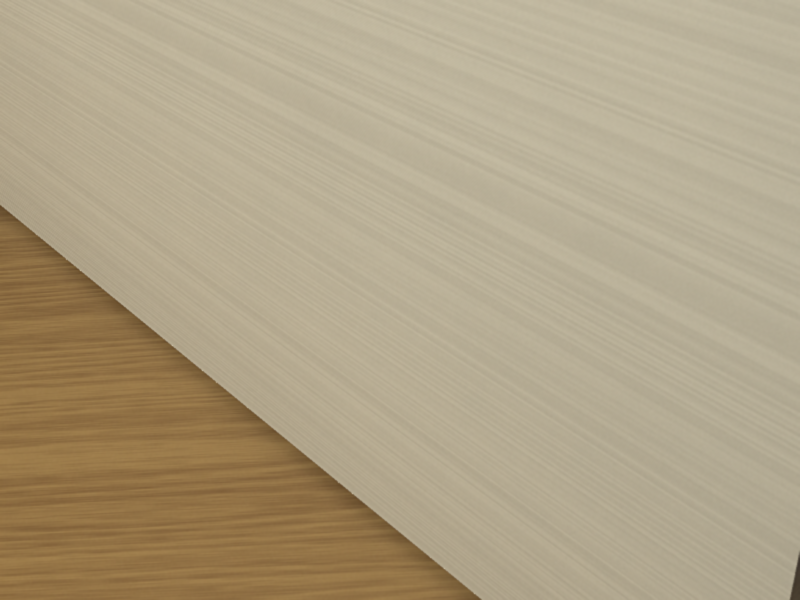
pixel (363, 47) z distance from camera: 17.5 centimetres
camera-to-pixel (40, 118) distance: 29.9 centimetres
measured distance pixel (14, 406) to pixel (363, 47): 15.5 centimetres
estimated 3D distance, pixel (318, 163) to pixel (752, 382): 8.9 centimetres
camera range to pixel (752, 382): 14.2 centimetres
